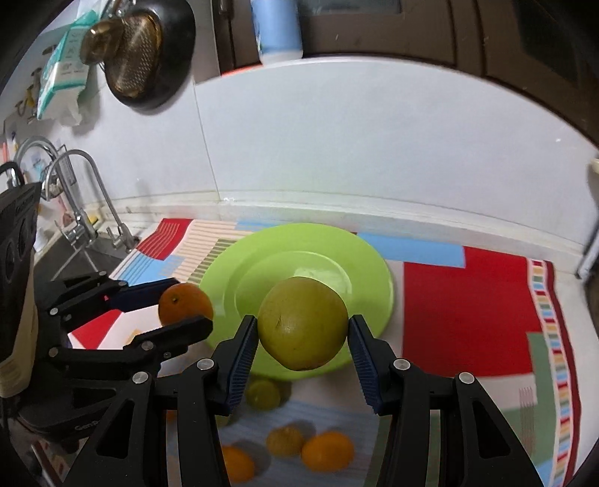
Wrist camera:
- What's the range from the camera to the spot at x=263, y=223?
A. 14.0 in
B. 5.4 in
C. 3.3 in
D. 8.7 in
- A
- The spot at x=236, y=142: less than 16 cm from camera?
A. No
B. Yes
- A
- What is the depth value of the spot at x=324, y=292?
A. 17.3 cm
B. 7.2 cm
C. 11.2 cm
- C
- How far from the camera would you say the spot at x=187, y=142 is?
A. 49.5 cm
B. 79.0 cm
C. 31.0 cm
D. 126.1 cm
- C
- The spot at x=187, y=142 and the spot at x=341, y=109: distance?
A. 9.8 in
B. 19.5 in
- A
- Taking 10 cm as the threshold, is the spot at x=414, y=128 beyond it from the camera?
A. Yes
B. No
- A
